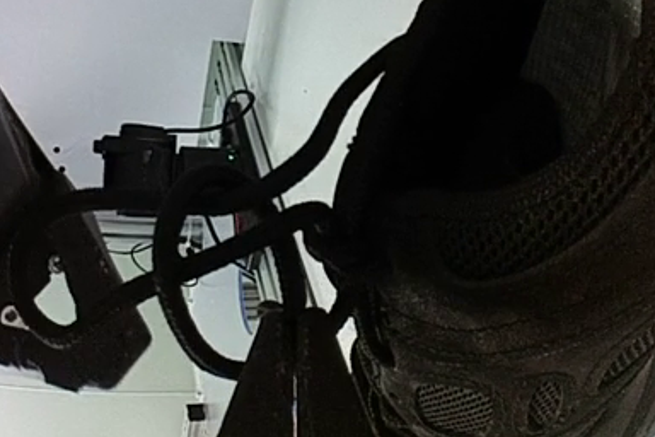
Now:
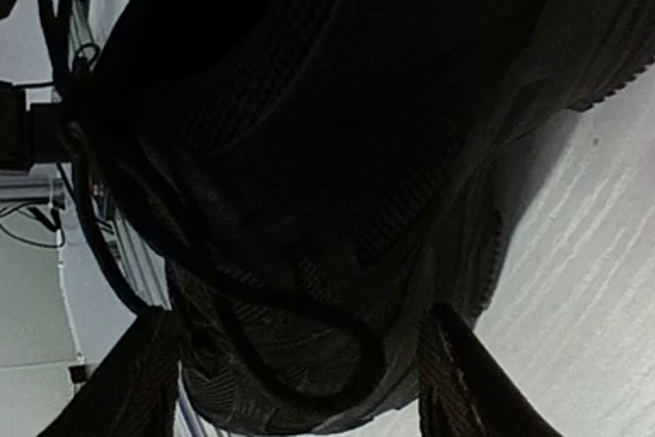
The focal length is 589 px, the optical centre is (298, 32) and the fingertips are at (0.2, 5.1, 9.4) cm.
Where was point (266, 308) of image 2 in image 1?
[488, 427]
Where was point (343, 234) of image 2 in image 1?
[600, 357]
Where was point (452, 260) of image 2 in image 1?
out of view
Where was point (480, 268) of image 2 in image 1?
out of view
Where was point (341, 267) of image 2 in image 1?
[581, 389]
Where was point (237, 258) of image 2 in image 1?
[477, 382]
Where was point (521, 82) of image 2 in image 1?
out of view
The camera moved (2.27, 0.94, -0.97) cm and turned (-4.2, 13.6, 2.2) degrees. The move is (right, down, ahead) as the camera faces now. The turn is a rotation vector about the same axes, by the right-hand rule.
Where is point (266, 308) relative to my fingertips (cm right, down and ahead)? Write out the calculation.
Same point in image 1: (488, 427)
Lens distortion: too large to triangulate
Estimated depth ≈ 12.2 cm
Right of the camera ≈ -0.7 cm
Down from the camera ≈ 6.2 cm
Offset = (right, down, depth) - fingertips = (-0.7, 6.2, 12.2) - (0.2, 5.1, 9.4) = (-0.9, 1.1, 2.8) cm
Would the fingertips close on that exact spot? no
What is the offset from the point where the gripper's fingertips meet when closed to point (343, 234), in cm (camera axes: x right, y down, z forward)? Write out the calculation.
Same point in image 1: (600, 357)
Lens distortion: too large to triangulate
Estimated depth ≈ 10.6 cm
Right of the camera ≈ 0.9 cm
Down from the camera ≈ 3.8 cm
Offset = (right, down, depth) - fingertips = (0.9, 3.8, 10.6) - (0.2, 5.1, 9.4) = (0.7, -1.3, 1.2) cm
Would the fingertips close on that exact spot? no
